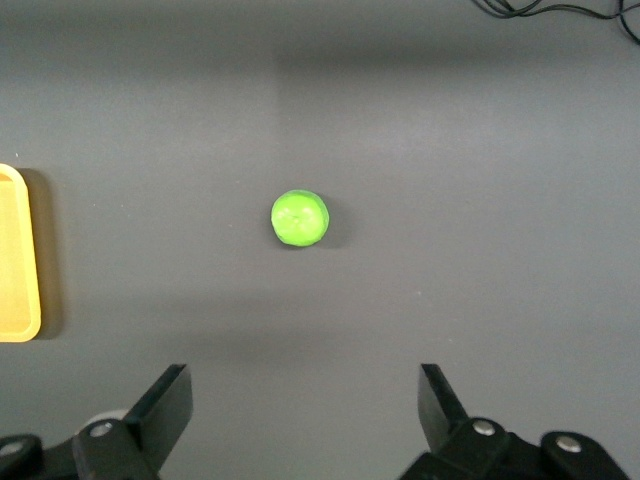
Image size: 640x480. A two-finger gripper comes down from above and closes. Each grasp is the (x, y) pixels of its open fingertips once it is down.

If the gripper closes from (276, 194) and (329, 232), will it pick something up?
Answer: Yes

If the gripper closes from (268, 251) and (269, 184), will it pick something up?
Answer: No

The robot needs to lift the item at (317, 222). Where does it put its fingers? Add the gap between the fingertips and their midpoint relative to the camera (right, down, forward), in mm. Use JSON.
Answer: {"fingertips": [[281, 189], [319, 245]], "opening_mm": 90, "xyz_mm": [-29, -32, 517]}

